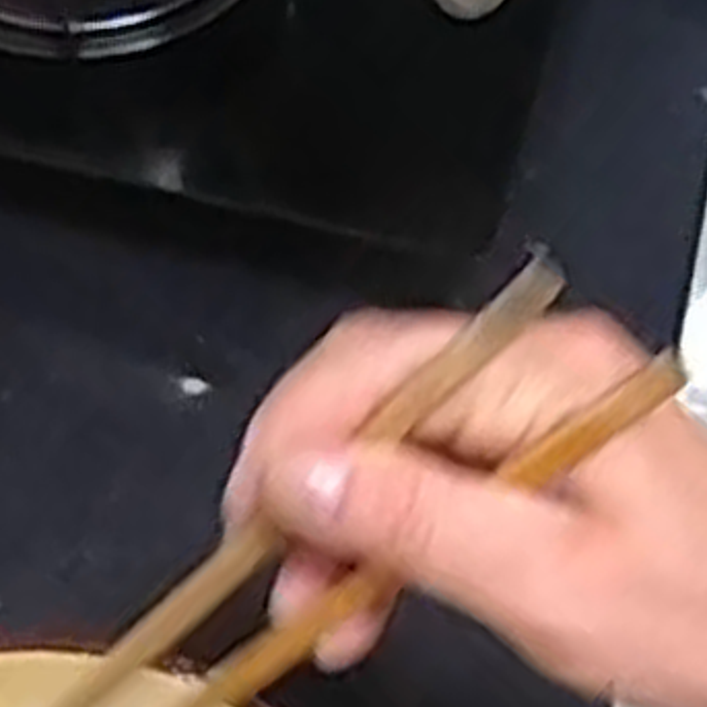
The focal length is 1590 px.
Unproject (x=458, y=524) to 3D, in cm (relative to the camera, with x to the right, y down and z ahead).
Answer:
(2.0, 3.2, 30.2)

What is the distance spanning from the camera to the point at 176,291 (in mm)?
722

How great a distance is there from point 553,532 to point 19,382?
43.0 centimetres

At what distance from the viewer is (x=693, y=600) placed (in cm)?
30.3

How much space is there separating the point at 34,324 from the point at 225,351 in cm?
8.8

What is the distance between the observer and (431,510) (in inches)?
11.93

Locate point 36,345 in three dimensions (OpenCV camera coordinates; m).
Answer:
(-0.141, -0.004, 0.704)

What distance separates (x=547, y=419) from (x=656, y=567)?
0.03 metres

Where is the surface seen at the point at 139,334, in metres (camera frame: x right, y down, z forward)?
(-0.096, -0.008, 0.710)

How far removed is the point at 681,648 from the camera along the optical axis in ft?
1.00

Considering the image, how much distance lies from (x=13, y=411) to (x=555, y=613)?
0.42 metres

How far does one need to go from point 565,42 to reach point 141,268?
0.807ft

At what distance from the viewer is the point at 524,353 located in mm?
310

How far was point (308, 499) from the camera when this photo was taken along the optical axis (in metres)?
0.31

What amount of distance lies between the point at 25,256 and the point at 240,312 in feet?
0.35

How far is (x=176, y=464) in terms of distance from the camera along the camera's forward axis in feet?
2.19

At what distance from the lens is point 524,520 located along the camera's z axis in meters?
0.30

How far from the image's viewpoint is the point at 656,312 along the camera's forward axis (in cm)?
73.3
